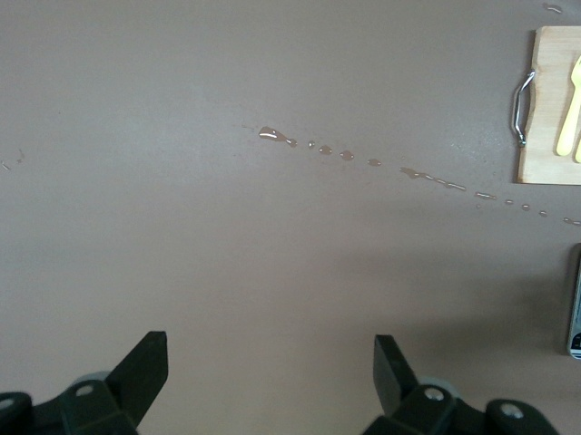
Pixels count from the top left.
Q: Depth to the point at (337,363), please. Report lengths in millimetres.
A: Approximately 646 mm.
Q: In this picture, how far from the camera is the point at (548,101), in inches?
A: Looks like 21.7 in.
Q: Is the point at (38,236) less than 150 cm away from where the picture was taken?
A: Yes.
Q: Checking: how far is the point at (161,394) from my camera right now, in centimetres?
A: Somewhere near 67.2 cm.
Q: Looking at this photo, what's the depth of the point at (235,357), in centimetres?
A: Around 65.4 cm.
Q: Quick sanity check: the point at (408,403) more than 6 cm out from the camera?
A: Yes.
